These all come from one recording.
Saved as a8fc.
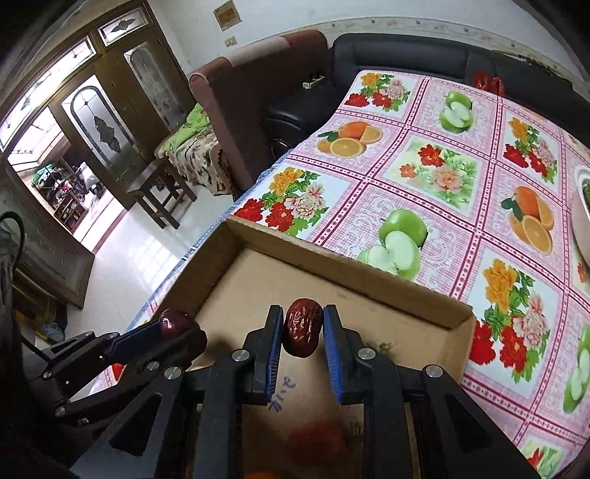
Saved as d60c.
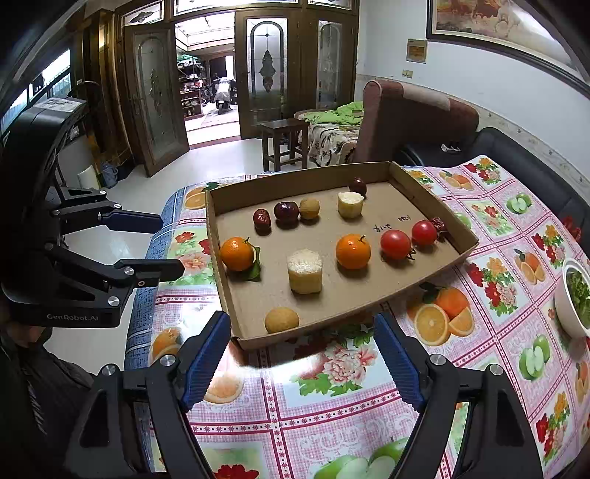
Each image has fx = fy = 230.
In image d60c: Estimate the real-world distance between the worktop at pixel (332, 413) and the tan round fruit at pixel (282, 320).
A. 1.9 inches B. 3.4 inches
B
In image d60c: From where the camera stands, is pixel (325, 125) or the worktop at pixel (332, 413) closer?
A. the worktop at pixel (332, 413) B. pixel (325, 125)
A
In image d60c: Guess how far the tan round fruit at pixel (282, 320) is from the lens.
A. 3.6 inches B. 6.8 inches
B
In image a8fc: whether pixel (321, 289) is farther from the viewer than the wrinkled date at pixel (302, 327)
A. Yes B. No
A
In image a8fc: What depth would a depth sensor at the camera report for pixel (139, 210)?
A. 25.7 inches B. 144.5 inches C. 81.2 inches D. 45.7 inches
C
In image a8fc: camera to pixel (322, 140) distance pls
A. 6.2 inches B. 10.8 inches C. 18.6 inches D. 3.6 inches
B
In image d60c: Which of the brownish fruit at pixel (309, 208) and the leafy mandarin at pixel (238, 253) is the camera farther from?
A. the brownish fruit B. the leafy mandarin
A
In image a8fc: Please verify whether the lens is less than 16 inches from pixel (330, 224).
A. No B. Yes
B
